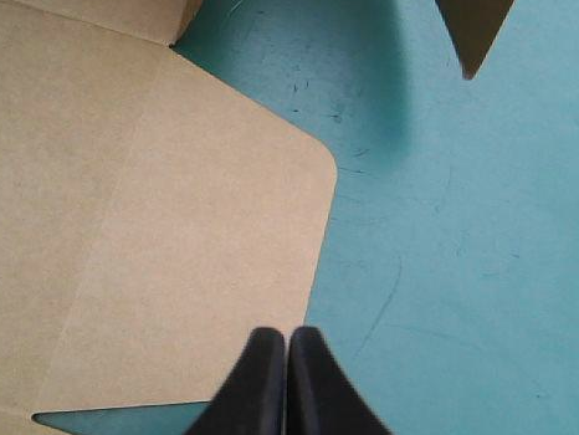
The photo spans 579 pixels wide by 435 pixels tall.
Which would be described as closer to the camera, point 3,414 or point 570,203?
point 3,414

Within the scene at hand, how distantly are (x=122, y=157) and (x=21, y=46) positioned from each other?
0.074 meters

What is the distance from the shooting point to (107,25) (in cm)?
30.2

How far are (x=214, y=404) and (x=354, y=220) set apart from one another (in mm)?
207

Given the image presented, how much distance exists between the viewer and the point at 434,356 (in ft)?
0.905

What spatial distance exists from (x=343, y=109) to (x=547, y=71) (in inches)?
4.47

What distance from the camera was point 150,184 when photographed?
0.924 ft

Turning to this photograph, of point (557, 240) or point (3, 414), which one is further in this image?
point (557, 240)

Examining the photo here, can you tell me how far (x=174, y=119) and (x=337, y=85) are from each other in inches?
3.30

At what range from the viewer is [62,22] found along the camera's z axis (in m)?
0.299

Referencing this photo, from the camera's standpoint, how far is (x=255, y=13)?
0.317 m

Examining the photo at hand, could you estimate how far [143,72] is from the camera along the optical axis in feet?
0.976

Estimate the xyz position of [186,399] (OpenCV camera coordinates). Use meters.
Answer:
(-0.043, 0.076, 0.257)

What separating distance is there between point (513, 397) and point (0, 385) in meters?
0.217

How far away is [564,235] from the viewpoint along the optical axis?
301 millimetres

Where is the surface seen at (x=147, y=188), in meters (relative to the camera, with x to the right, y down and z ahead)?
(-0.065, -0.013, 0.281)

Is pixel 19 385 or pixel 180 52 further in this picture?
pixel 180 52

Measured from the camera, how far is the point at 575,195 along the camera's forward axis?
30.8 centimetres

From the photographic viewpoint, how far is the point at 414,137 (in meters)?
0.307

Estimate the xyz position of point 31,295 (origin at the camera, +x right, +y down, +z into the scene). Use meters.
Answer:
(-0.109, 0.033, 0.260)

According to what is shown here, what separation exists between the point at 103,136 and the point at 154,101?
3.0cm
